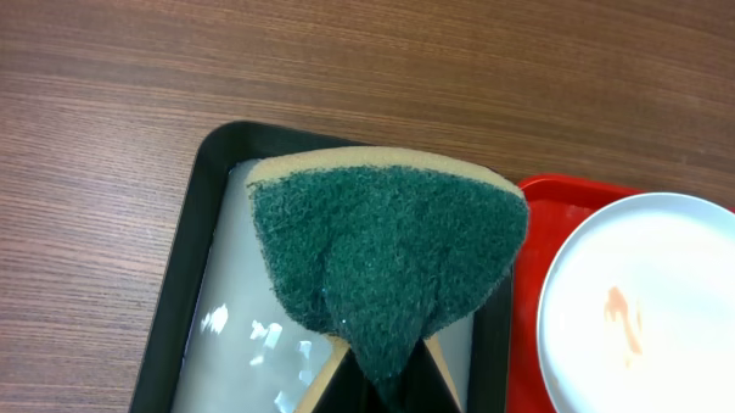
* **the white plate at x=663, y=318 approach depth from the fingertips (metres):** 0.14
* **distance camera to the green scouring sponge at x=383, y=244 (metres):** 0.07
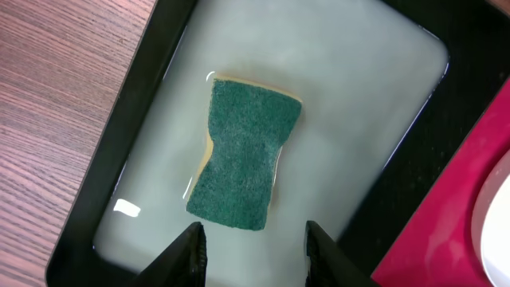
* **the green sponge approach depth from the fingertips (metres):** 0.07
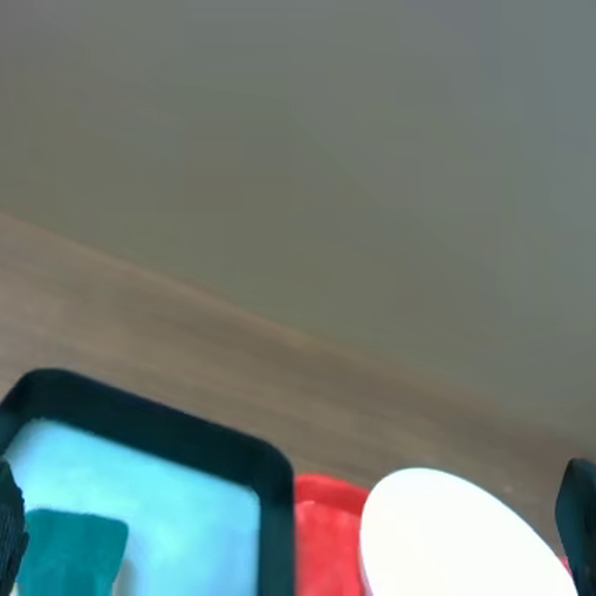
* **the white plate at x=456, y=538 approach depth from the fingertips (metres):** 0.22
